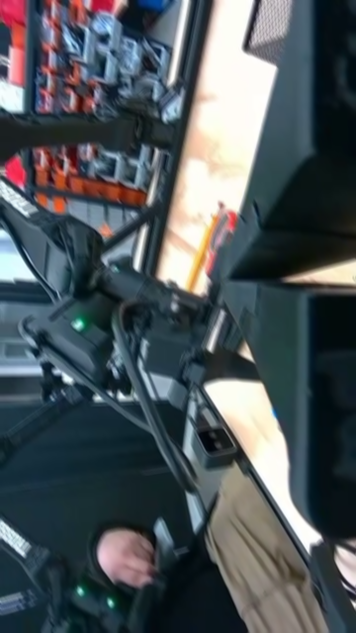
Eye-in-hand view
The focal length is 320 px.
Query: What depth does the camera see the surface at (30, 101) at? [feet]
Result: 5.7 ft
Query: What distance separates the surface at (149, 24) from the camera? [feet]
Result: 9.8 ft
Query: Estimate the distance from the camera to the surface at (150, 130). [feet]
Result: 2.0 ft
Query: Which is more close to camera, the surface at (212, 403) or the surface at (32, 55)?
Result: the surface at (212, 403)
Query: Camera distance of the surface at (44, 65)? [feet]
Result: 5.6 ft
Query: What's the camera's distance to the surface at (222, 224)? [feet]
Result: 1.5 ft
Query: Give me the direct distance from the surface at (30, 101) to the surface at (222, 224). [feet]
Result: 6.1 ft
